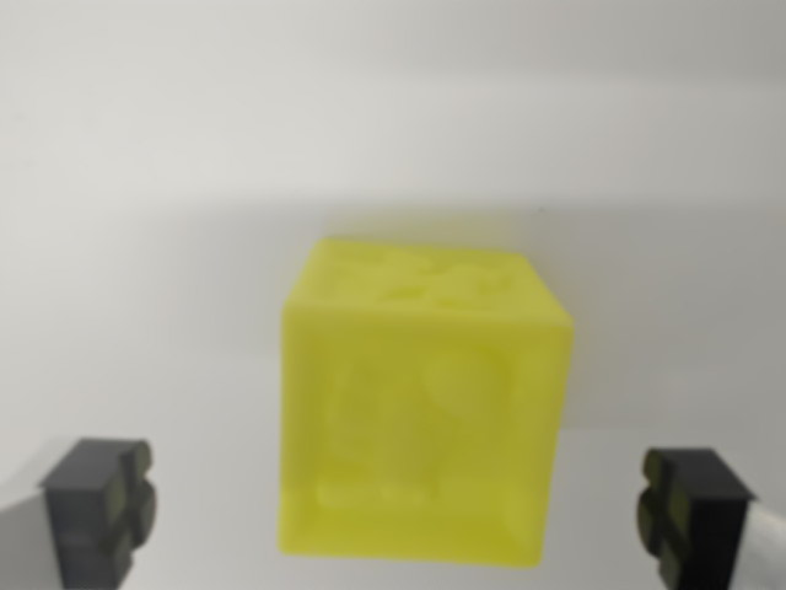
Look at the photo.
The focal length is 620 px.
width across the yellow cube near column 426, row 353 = 5 centimetres.
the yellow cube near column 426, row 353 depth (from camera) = 12 centimetres.
